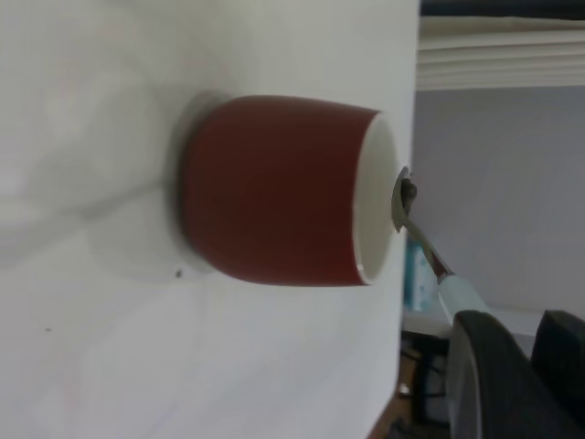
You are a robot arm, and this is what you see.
How far into the scene is the surface at column 142, row 131, counting from the camera, in centimeters? Roughly is fine. Return JSON.
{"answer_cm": 24}
how far away is the white lip at column 374, row 201 from the camera in this shot
[centimeters] Roughly is fine. Return JSON.
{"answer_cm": 27}
The surface at column 52, row 21 and the white lip at column 374, row 201: distance, in centimeters? Roughly is fine. Return JSON.
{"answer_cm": 16}
How far are the surface at column 160, row 314 and the surface at column 243, row 417 from each other, in centimeters? Roughly is fine. Return JSON.
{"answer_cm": 12}
